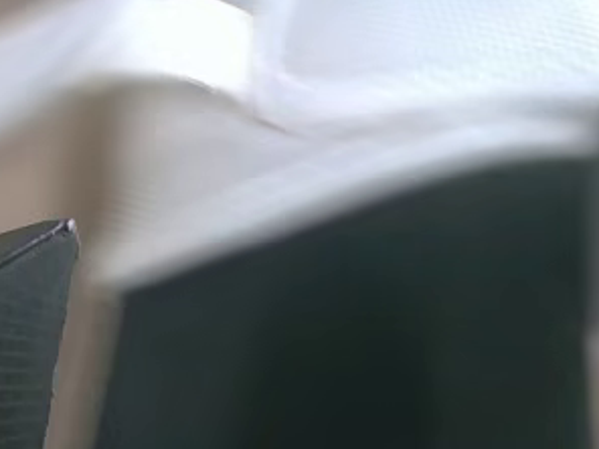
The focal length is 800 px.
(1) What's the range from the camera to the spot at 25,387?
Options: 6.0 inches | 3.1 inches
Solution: 3.1 inches
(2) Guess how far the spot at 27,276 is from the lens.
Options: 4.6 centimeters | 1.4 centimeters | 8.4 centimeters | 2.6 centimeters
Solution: 8.4 centimeters
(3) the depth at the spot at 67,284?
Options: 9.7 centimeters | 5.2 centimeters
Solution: 9.7 centimeters
